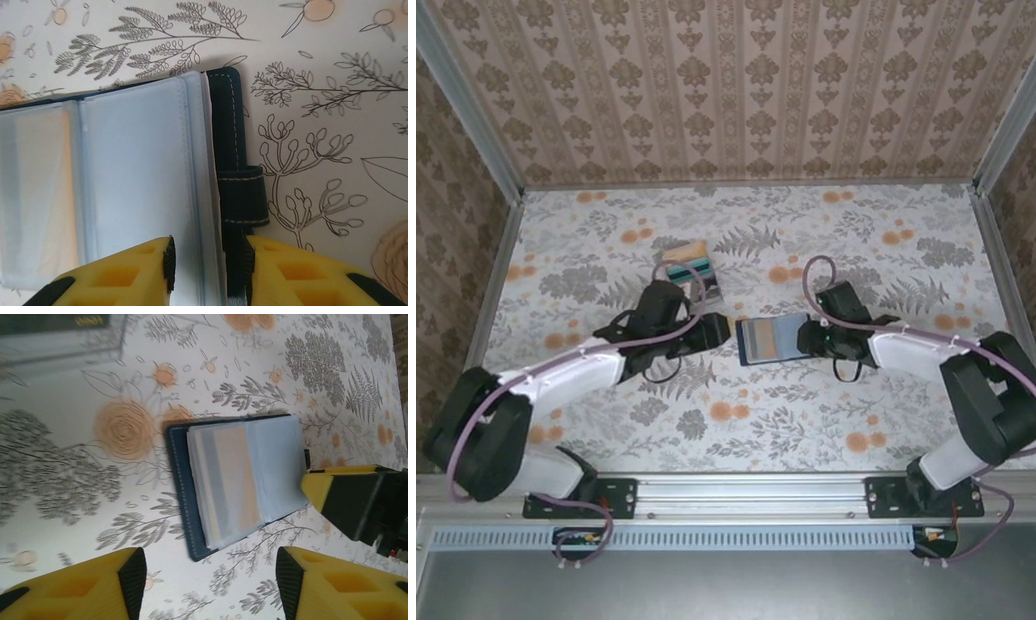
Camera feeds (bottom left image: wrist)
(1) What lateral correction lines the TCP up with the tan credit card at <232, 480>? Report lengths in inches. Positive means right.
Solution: +0.8
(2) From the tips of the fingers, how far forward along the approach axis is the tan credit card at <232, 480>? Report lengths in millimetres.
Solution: 111
